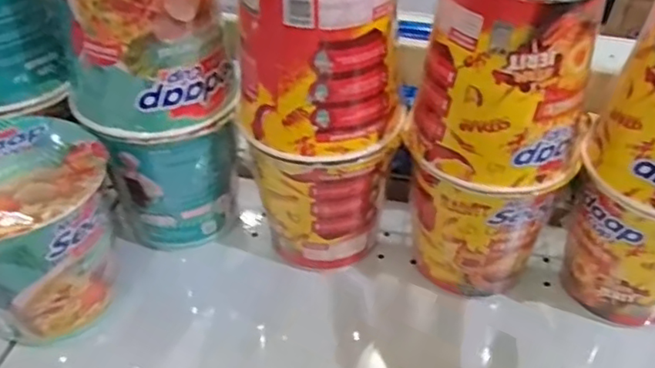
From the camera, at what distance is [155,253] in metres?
0.45

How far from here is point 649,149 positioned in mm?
314

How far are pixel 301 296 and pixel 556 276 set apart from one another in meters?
0.19

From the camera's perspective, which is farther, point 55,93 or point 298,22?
point 55,93

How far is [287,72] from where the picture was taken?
334 mm

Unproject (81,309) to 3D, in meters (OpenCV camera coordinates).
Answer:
(-0.150, 0.078, 0.382)

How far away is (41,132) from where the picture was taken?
39.1 centimetres

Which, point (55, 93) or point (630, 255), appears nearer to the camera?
point (630, 255)

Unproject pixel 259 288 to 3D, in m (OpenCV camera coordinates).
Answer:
(-0.047, 0.075, 0.428)

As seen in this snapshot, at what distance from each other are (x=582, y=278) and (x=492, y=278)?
0.06m

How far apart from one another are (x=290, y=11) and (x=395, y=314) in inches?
8.31

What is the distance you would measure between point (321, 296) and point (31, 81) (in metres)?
0.23

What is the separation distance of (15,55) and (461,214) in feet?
0.94

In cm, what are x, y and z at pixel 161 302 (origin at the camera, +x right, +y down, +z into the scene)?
(-11.3, 8.3, 42.2)

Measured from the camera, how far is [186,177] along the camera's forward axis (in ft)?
1.34

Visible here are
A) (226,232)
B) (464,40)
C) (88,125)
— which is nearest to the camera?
(464,40)

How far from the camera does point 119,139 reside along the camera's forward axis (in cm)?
38.3

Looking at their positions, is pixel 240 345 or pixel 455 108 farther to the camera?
pixel 240 345

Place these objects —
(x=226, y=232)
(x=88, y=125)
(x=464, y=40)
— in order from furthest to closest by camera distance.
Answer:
(x=226, y=232) → (x=88, y=125) → (x=464, y=40)

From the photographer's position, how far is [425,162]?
35.9cm

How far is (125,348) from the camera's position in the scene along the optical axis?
0.40m

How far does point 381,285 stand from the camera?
1.410 feet

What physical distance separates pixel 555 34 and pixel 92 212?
267mm
